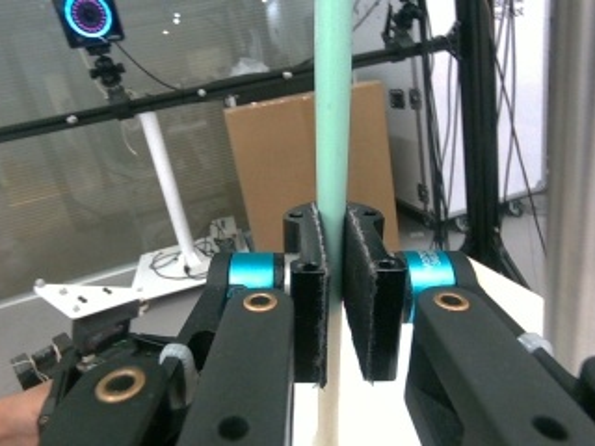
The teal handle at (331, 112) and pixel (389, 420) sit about 1.3 feet from each other.
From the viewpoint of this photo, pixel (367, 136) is 6.9 feet away.
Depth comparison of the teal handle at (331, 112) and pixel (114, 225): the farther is pixel (114, 225).
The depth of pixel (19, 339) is 7.1 feet.
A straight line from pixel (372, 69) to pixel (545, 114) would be 3.6 feet long.
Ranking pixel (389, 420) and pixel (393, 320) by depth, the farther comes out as pixel (389, 420).
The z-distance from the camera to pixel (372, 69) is 8.3 feet.
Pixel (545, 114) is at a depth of 8.2 feet.
